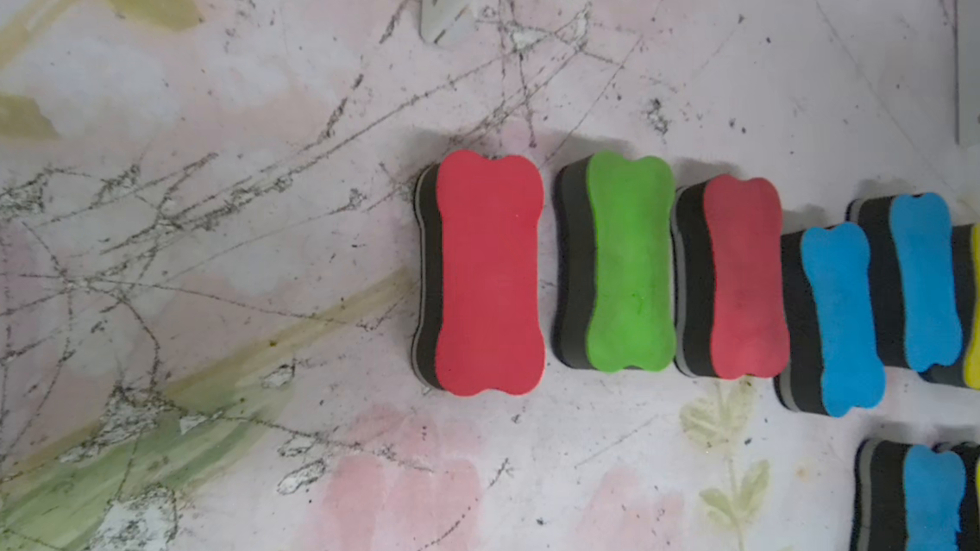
**Question:** To pick up the green eraser seen at (x=614, y=197), how wide is it across?
[1] 2.0 centimetres
[2] 3.8 centimetres
**Answer:** [2]

**Question:** camera to the green eraser seen at (x=614, y=197) distance pls
[1] 12.2 centimetres
[2] 19.9 centimetres
**Answer:** [2]

